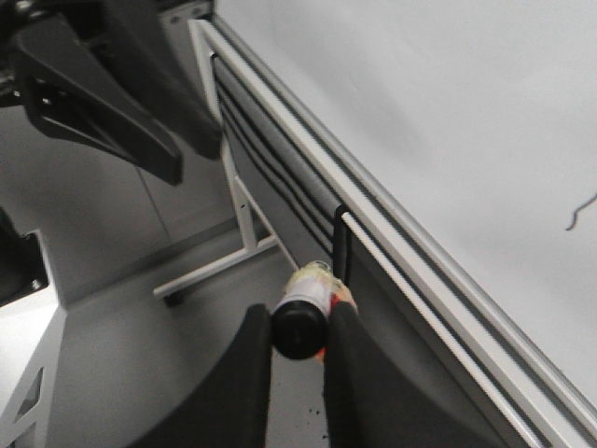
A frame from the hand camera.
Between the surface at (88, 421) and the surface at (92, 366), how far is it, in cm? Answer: 14.4
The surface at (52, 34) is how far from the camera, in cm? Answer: 16.8
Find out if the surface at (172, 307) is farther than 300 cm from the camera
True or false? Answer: false
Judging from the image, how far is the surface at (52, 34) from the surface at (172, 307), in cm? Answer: 124.7
